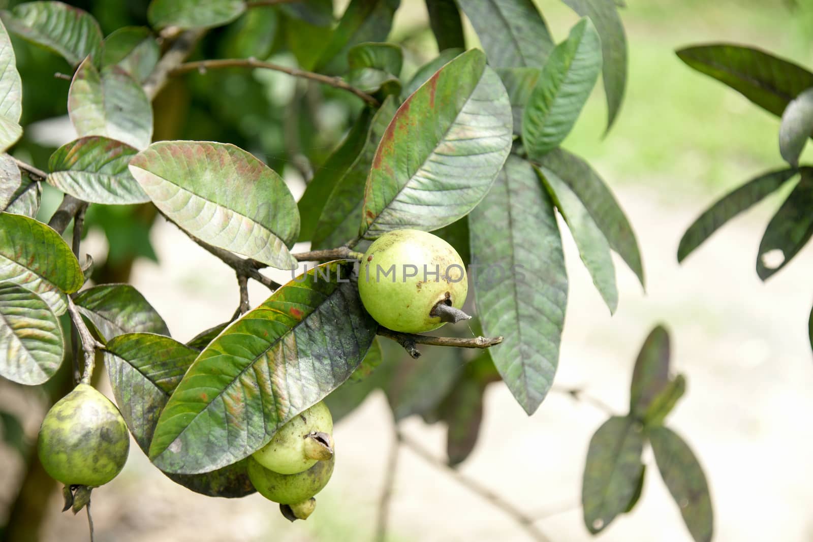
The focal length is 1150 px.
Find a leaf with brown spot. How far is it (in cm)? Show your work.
Pixel: (265, 372)
Edge pixels: (158, 467), (357, 291)
Size in pixels = √((357 − 158)² + (467 − 291)²) = 266 px
Physical size ≈ 10.9 cm
Depth = focal length × physical size ÷ size in pixels = 1150 × 10.9 ÷ 266 = 47.1 cm
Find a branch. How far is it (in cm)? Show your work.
Pixel: (276, 67)
Edge pixels: (176, 67), (377, 100)
Size in pixels = √((377 − 176)² + (100 − 67)²) = 204 px
Physical size ≈ 12.0 cm
Depth = focal length × physical size ÷ size in pixels = 1150 × 12.0 ÷ 204 = 67.6 cm
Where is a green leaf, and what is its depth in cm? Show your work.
Pixel: (520, 280)
Edge pixels: (510, 158), (529, 414)
Size in pixels = √((529 − 510)² + (414 − 158)²) = 257 px
Physical size ≈ 12.4 cm
Depth = focal length × physical size ÷ size in pixels = 1150 × 12.4 ÷ 257 = 55.5 cm
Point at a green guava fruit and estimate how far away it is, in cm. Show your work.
Pixel: (411, 280)
Edge pixels: (358, 280), (467, 281)
Size in pixels = √((467 − 358)² + (281 − 280)²) = 109 px
Physical size ≈ 4.4 cm
Depth = focal length × physical size ÷ size in pixels = 1150 × 4.4 ÷ 109 = 46.4 cm
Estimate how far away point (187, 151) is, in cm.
47.2
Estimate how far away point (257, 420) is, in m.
0.46
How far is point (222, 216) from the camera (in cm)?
47.5
